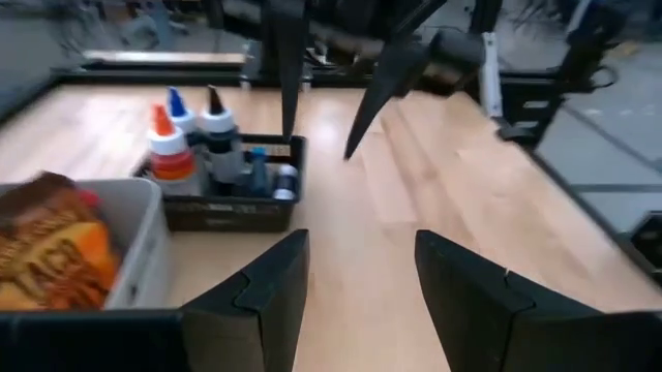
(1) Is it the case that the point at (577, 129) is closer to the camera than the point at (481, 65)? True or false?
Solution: False
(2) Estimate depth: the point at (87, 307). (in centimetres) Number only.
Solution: 20.5
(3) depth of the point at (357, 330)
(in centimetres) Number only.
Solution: 25.6
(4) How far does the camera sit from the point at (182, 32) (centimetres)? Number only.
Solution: 343.3
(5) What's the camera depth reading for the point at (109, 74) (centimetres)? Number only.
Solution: 57.1
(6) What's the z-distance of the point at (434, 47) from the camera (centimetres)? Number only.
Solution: 21.7
